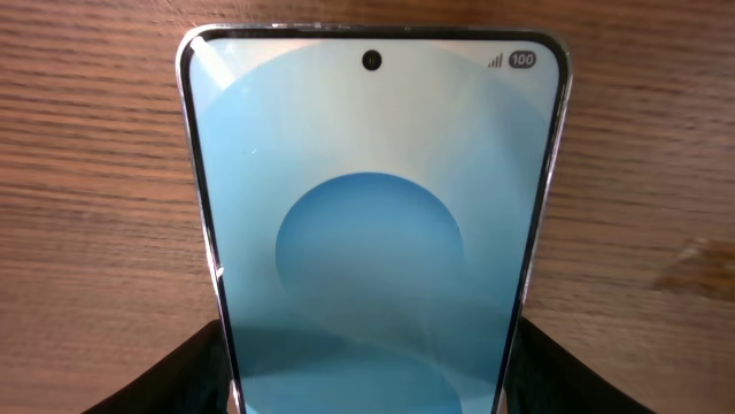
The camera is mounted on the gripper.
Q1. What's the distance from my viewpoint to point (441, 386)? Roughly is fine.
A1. 9cm.

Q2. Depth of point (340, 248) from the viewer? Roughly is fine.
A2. 8cm.

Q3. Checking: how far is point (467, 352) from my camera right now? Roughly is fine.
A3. 9cm.

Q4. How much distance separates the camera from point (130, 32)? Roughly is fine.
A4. 8cm.

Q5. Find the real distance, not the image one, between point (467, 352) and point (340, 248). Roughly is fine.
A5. 4cm.

